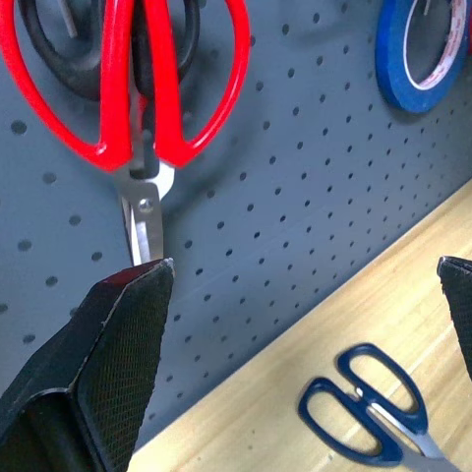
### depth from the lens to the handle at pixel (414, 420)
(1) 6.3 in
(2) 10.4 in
(2)

